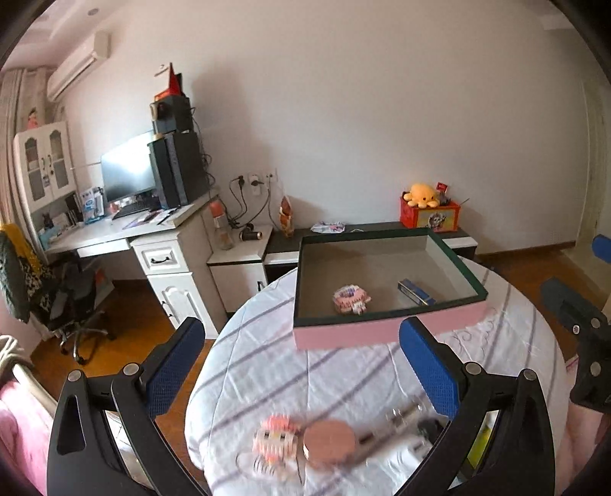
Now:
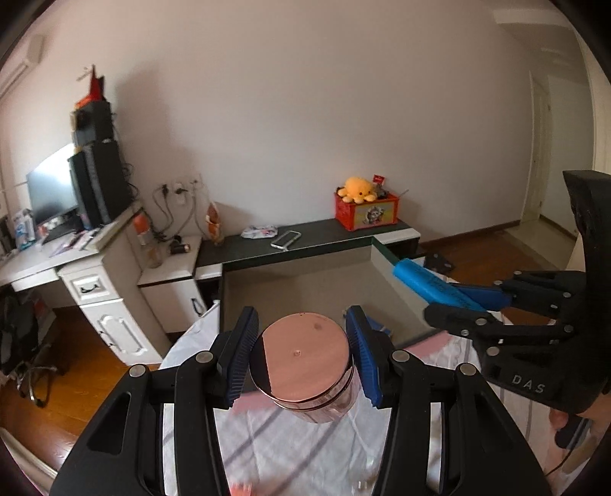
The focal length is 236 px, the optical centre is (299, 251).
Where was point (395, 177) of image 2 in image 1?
[456, 186]
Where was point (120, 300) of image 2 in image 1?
[189, 273]
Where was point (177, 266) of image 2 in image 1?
[248, 250]
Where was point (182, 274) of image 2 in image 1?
[252, 257]
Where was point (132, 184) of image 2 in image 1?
[209, 173]
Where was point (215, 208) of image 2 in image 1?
[288, 201]
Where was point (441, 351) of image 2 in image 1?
[476, 325]
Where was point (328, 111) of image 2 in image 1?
[395, 119]
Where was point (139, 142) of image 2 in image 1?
[218, 136]
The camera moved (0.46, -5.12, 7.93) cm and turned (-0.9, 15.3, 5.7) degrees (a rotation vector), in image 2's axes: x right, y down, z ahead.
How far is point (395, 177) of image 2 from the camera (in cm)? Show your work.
Same point in image 1: (456, 186)
Lens distortion: too large to triangulate
Depth ≈ 137.8 cm
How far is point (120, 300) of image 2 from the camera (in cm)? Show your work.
Same point in image 1: (189, 273)
Lens distortion: too large to triangulate
Depth ≈ 74.3 cm
